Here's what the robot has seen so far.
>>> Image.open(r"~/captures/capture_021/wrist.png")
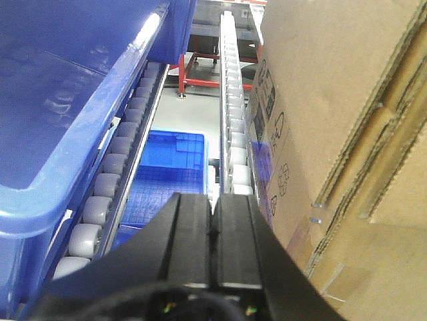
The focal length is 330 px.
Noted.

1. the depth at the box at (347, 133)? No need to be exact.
roughly 7 inches
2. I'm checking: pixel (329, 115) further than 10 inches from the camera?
nope
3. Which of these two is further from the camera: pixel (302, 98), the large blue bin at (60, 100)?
the large blue bin at (60, 100)
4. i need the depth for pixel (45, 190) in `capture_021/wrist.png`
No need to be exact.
roughly 6 inches
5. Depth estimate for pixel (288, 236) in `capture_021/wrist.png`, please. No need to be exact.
roughly 10 inches
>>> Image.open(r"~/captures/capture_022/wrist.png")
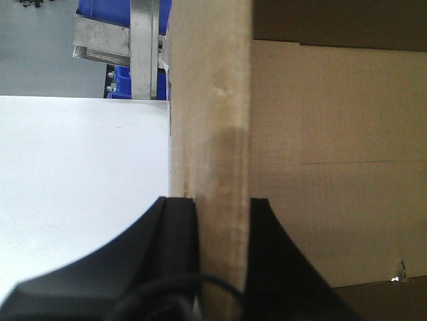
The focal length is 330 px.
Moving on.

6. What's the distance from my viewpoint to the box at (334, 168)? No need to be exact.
roughly 14 inches
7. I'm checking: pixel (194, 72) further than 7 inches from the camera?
nope
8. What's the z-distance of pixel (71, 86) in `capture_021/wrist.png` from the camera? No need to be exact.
roughly 20 inches
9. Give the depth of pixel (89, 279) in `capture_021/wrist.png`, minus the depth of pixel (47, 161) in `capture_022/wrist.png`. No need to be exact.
-23 inches
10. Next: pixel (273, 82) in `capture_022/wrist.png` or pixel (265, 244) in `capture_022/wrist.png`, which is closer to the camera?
pixel (265, 244) in `capture_022/wrist.png`
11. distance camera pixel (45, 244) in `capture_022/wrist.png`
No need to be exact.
roughly 20 inches
